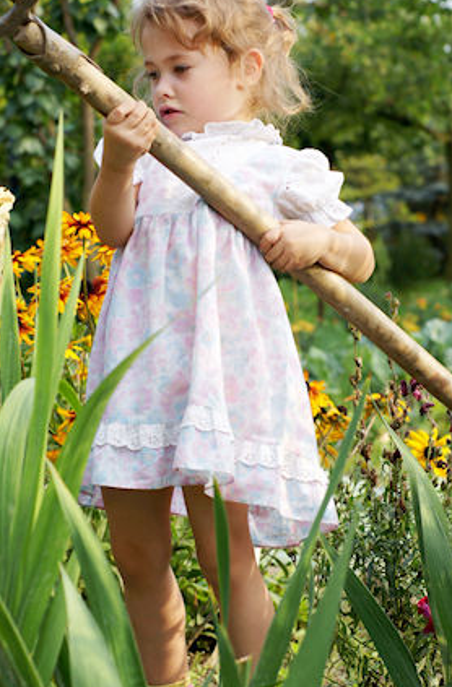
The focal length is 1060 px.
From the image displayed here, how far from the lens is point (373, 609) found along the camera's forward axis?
1.58m

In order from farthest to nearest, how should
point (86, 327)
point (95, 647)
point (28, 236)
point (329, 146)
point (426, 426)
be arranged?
point (329, 146)
point (28, 236)
point (426, 426)
point (86, 327)
point (95, 647)

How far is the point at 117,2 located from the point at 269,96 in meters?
4.76

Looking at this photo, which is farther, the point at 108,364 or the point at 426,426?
the point at 426,426

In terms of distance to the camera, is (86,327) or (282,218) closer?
(282,218)

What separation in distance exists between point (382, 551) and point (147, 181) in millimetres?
827

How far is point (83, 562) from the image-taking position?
1.01 meters

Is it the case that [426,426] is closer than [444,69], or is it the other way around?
[426,426]

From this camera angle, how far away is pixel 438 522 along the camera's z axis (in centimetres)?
155

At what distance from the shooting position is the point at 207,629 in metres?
2.67

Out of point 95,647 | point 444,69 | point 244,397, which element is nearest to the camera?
point 95,647

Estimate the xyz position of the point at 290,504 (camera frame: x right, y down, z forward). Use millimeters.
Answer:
(115, 288, 1890)

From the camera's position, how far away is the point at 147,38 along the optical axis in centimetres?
204

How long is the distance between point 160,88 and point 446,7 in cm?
918

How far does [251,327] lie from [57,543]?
877mm

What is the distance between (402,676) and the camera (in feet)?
5.26

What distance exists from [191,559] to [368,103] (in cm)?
1379

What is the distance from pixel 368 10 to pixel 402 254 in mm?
8657

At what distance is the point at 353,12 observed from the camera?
10.9 meters

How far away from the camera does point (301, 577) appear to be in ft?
3.63

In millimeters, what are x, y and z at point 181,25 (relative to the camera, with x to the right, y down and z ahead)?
(-85, -604, 2015)

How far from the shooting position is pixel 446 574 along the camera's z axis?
1.51 m

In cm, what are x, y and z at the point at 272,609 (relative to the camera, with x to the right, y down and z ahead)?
(8, 49, 192)
